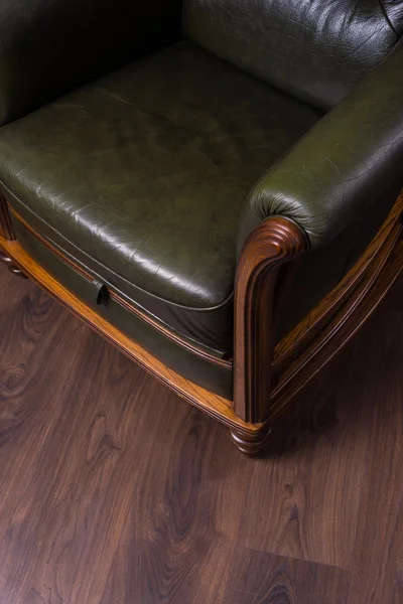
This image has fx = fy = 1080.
The photo places the turned wooden foot at (251, 441) at a depth of 2.1 metres.
